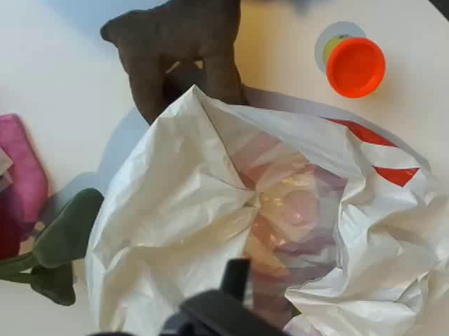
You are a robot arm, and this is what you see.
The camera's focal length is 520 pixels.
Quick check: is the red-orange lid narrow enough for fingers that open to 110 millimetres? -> Yes
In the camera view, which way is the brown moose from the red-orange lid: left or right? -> Left
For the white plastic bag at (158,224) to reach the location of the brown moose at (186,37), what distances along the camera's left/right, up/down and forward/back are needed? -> 31 millimetres to the right, then 150 millimetres up, then 34 millimetres back
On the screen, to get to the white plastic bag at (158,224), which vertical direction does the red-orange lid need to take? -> Down
